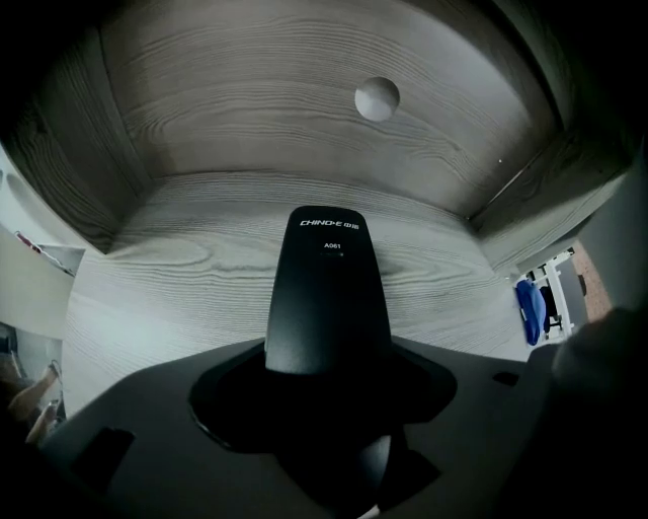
Depth of the black telephone handset at (329, 295) from the viewer? 89 mm.
depth from camera for the spot at (197, 221) 130 mm.
How far from the camera would you say the spot at (325, 155) is? 162 mm.
How far back from the lens is the spot at (273, 338)? 78 mm.
From where the camera stands, is the spot at (274, 335) or the spot at (407, 271) closer? The spot at (274, 335).
Report the depth value at the spot at (417, 129). 128 mm.
At what distance from the camera does the spot at (209, 311) appear? 98 mm.
